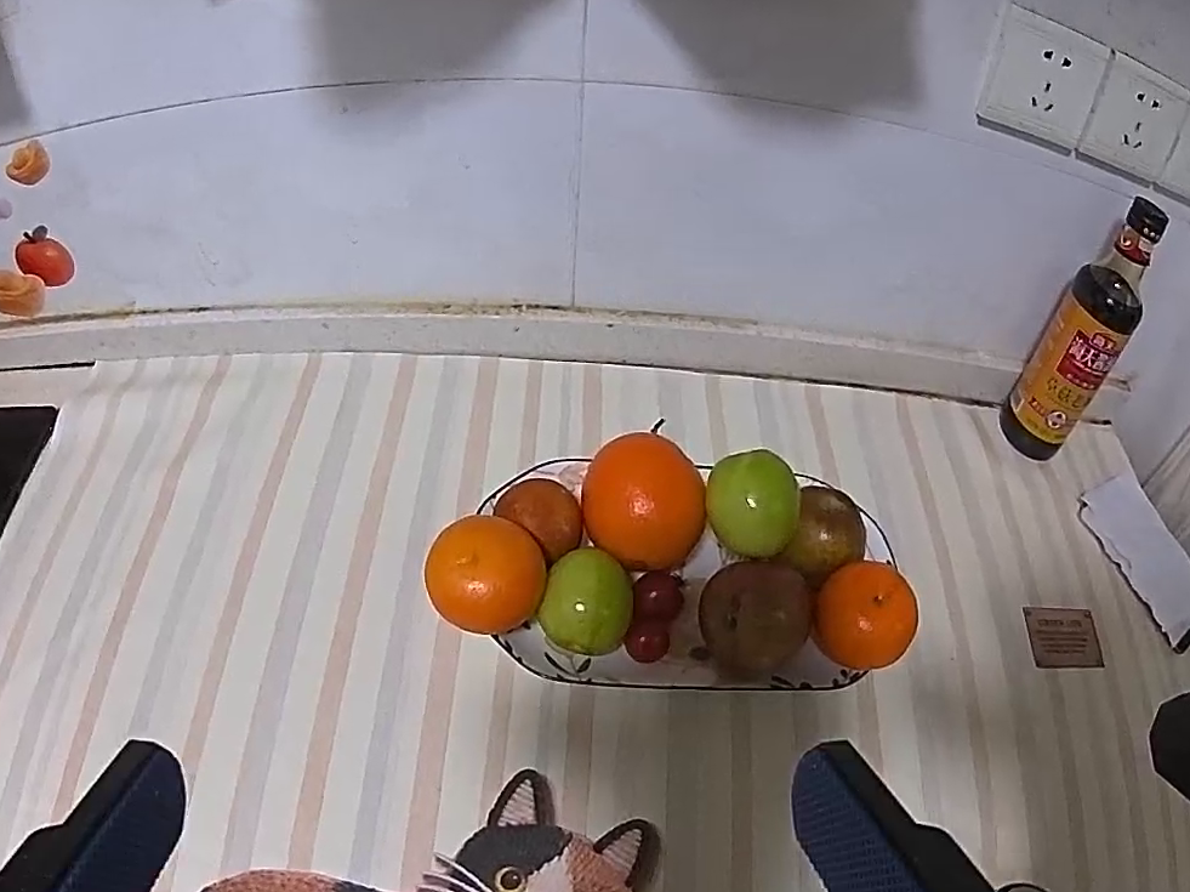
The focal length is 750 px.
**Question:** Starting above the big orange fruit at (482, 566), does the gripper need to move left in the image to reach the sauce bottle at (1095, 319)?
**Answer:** No.

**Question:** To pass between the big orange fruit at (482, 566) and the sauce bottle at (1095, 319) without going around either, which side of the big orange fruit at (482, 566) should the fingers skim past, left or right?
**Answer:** Right.

